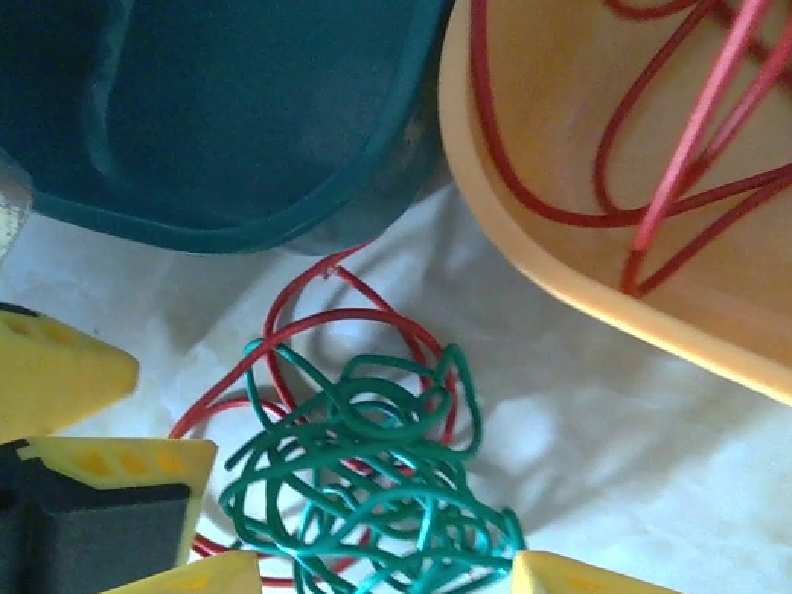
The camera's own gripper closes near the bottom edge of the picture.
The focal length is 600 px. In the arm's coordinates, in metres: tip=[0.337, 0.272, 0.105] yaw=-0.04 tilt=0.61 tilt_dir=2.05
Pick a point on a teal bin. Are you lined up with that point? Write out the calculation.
Teal bin: pixel (191, 116)
Where the gripper would land if it went straight down: (474, 502)
Offset right in the picture ≈ -0.100 m
Offset up in the picture ≈ 0.130 m
Picture right, in the arm's axes = (cos(yaw), sin(yaw)) = (cos(-0.04), sin(-0.04)) = (0.999, -0.040)
Picture up, in the arm's axes = (-sin(yaw), cos(yaw)) = (0.040, 0.999)
Move = offset right × picture right + offset up × picture up = -0.100 × (0.999, -0.040) + 0.130 × (0.040, 0.999) = (-0.095, 0.134) m
Target = tip + move = (0.337, 0.272) + (-0.095, 0.134) = (0.242, 0.406) m
Distance to move = √((-0.095)² + 0.134²) = 0.164 m
Lined up (within 0.02 m)? 0.164 ≥ 0.02, so no
